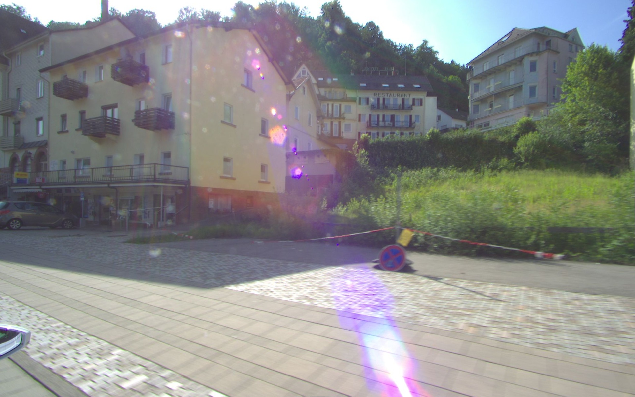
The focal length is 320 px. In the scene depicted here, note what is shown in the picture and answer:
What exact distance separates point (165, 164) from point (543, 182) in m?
25.9

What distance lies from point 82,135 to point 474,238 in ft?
96.0

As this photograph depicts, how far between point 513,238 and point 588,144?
27.3 metres

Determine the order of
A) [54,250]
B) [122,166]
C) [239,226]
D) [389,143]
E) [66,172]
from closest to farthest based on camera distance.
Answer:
[54,250] < [239,226] < [122,166] < [66,172] < [389,143]

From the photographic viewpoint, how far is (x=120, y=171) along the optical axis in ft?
78.0

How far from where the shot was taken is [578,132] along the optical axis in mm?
29551

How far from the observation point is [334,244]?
12573 mm

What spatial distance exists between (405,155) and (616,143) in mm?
18774

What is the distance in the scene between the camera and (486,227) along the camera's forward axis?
1016cm

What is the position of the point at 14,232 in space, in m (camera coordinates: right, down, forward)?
(-14.51, 1.30, 15.54)

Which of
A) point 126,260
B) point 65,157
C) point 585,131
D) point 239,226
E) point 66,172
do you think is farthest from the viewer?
point 585,131

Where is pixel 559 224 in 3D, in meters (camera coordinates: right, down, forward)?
(7.33, 0.58, 9.85)

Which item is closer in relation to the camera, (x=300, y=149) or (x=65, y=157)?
(x=65, y=157)

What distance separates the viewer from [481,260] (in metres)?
8.78

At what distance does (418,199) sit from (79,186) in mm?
24933

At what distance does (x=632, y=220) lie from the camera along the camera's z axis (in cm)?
850

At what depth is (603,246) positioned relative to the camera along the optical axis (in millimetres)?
8789

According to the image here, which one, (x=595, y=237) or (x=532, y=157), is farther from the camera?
(x=532, y=157)

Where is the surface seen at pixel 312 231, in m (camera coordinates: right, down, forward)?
(-0.23, 1.07, 13.64)

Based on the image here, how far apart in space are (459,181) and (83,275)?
2567 centimetres

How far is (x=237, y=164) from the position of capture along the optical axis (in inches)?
960

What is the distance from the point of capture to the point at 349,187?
27325 mm

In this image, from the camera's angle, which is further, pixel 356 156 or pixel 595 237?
pixel 356 156
